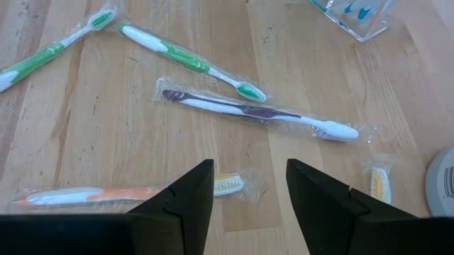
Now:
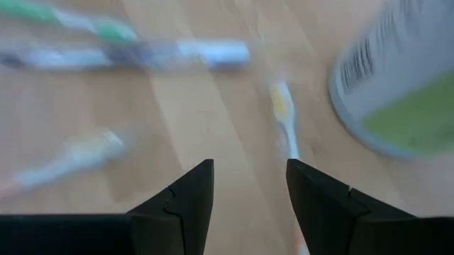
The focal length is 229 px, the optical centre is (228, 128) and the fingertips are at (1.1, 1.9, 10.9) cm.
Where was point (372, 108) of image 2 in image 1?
out of view
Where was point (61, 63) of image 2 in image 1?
[206, 106]
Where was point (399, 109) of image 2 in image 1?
out of view
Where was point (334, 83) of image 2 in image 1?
[435, 182]
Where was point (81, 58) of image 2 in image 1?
[222, 106]
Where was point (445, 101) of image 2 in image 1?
out of view
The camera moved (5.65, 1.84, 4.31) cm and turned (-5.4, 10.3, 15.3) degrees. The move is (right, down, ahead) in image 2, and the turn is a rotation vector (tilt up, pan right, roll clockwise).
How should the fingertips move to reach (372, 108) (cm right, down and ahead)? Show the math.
Match in image 1: out of view, so can't triangulate
Depth by eye ≈ 14.2 cm
Right of the camera ≈ 9.1 cm
Down from the camera ≈ -1.2 cm
Offset = (right, down, depth) - fingertips = (9.1, -1.2, 14.2) - (1.1, 1.9, 10.9) = (8.0, -3.1, 3.3) cm
Between the fingers? no
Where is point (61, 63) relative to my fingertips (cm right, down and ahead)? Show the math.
Match in image 1: (206, 106)
Lens distortion: small
Corrected for the turn = (206, 106) rotated by (5.4, -10.3, -15.3) degrees = (155, 96)
Disparity in x = 155 - 61 = 94 px
Pixels from centre = 155 - 228 = -73 px
Depth = (focal length · move right - pixels from centre · move ahead) / disparity = (229 · 5.65 - (-73) · 4.31) / 94 = (1293.85 - (-314.63)) / 94 = 1608.48 / 94 = 17.1 cm
Right of the camera ≈ -12.7 cm
Down from the camera ≈ -4.9 cm
Offset = (right, down, depth) - fingertips = (-12.7, -4.9, 17.1) - (1.1, 1.9, 10.9) = (-13.8, -6.8, 6.2) cm
Between the fingers? no
